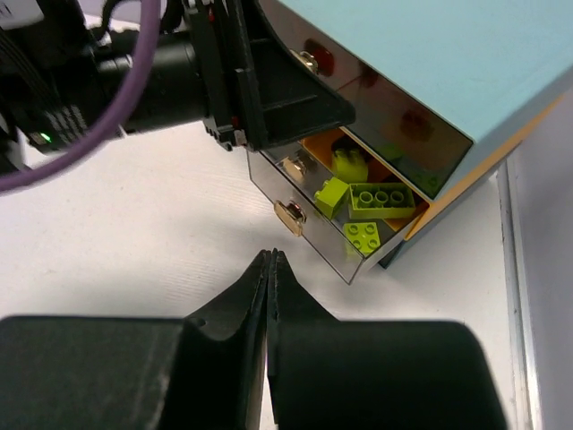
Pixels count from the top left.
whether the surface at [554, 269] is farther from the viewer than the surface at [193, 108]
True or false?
True.

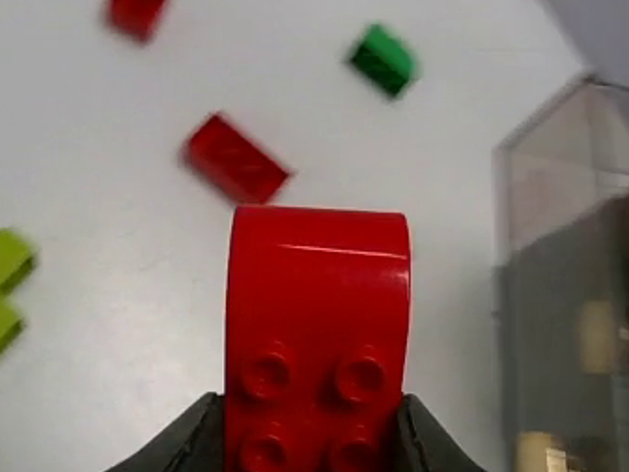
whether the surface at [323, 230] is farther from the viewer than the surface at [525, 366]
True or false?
False.

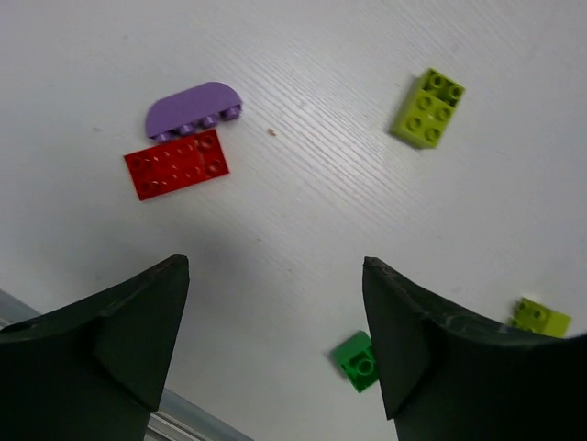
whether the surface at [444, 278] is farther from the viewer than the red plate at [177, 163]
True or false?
True.

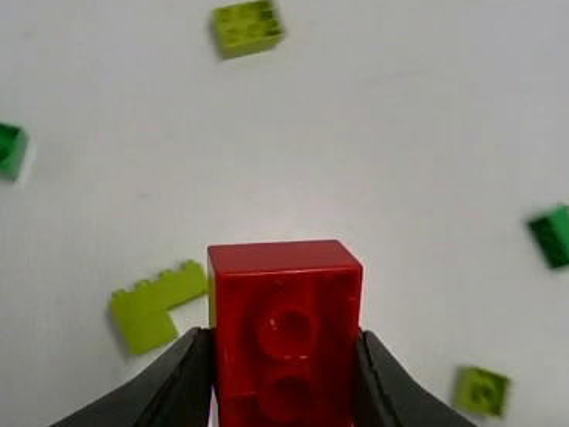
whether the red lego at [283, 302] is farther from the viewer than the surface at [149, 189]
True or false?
False.

